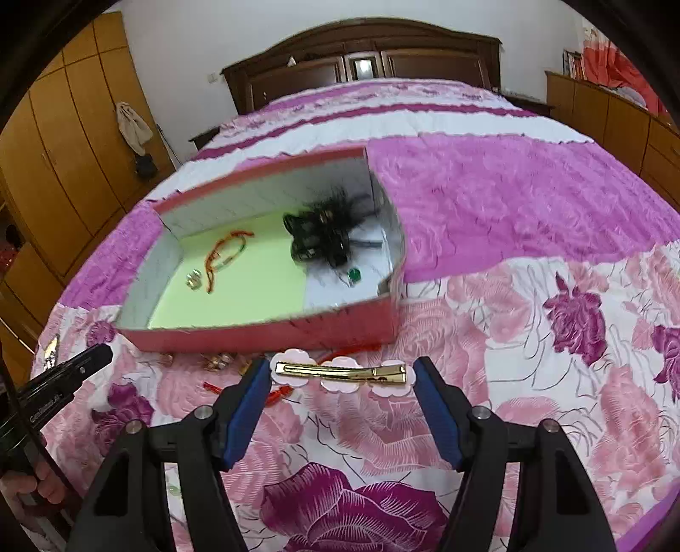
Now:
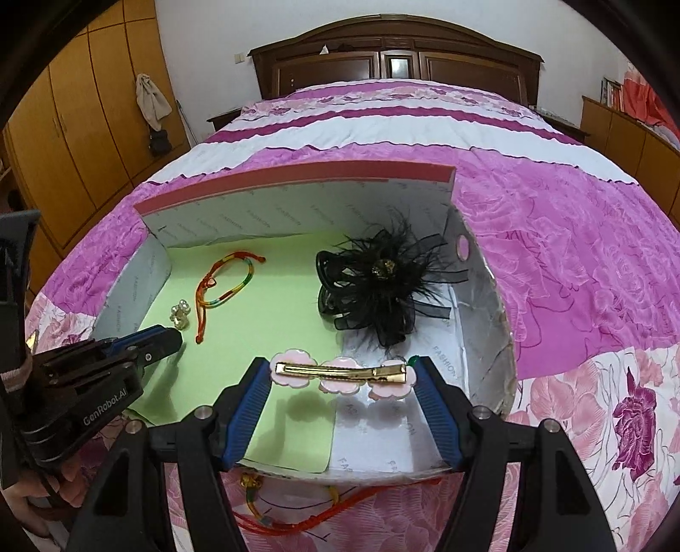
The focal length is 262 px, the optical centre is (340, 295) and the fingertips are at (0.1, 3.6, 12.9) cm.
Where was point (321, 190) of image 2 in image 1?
[284, 178]
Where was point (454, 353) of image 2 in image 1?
[385, 267]
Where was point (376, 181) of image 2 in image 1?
[318, 165]
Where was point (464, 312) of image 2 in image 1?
[390, 242]
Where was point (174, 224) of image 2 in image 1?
[185, 219]
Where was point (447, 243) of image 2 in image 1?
[372, 198]
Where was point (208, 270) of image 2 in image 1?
[212, 248]
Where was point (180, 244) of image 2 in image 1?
[189, 233]
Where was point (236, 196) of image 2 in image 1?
[229, 191]
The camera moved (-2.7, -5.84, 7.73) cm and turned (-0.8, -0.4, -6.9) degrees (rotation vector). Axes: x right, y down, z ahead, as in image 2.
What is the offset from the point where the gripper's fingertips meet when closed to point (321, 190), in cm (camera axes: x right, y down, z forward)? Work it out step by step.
Same point in image 1: (284, 178)
Lens distortion: too large to triangulate
Estimated depth ~ 16.2 cm
Right of the camera ~ -1.3 cm
Down from the camera ~ -6.9 cm
From the fingertips = (right, down, depth) - fingertips = (-1.3, -6.9, 16.2) - (0.1, 3.6, 12.9) = (-1.4, -10.5, 3.3) cm
Would closing now pinch that exact spot? no
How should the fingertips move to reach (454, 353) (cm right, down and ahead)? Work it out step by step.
Same point in image 1: (385, 267)
Lens distortion: too large to triangulate
Estimated depth ~ 14.6 cm
Right of the camera ~ 6.9 cm
Down from the camera ~ 3.6 cm
From the fingertips = (right, down, depth) - fingertips = (6.9, 3.6, 14.6) - (0.1, 3.6, 12.9) = (6.8, 0.0, 1.7) cm
Would closing now pinch that exact spot? no
